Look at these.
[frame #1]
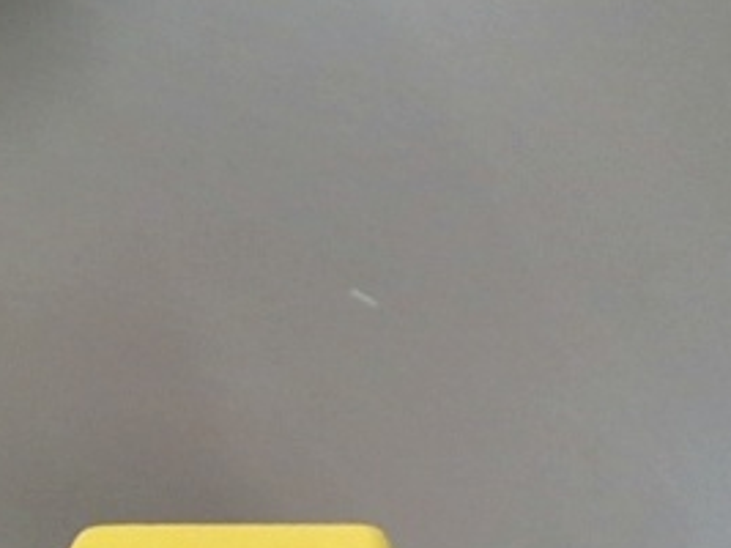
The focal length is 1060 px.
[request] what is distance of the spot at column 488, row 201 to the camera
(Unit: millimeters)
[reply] 443 millimetres
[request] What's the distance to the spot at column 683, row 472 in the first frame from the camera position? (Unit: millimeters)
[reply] 469 millimetres
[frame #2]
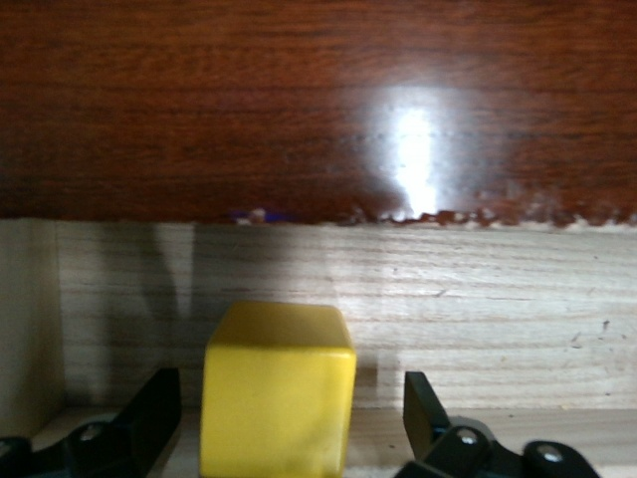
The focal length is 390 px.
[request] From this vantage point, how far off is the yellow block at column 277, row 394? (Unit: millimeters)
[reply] 127 millimetres
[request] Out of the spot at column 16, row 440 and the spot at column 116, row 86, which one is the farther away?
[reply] the spot at column 16, row 440
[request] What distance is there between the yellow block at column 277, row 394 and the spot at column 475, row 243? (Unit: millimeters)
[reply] 111 millimetres
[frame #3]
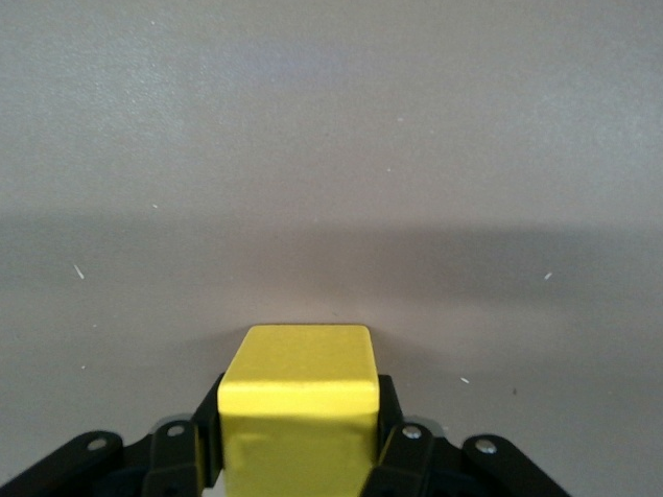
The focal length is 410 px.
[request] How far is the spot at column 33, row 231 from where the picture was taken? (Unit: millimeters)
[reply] 164 millimetres
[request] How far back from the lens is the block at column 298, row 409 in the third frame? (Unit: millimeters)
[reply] 123 millimetres
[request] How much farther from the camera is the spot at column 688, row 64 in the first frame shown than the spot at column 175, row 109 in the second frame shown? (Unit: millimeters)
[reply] 363 millimetres
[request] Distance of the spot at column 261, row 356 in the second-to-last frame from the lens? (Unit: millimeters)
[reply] 125 millimetres
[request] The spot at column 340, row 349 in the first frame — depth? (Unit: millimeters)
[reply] 445 millimetres
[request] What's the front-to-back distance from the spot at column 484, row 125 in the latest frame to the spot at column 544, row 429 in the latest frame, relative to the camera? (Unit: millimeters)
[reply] 24 millimetres
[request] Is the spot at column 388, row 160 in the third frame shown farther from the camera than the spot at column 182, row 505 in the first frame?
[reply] no
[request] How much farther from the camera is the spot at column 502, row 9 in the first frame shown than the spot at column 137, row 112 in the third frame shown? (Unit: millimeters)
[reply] 278 millimetres
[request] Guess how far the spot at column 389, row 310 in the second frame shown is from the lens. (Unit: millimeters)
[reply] 178 millimetres
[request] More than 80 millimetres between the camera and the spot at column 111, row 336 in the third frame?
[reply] yes
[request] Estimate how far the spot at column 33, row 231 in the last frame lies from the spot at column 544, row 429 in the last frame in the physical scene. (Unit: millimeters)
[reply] 234 millimetres
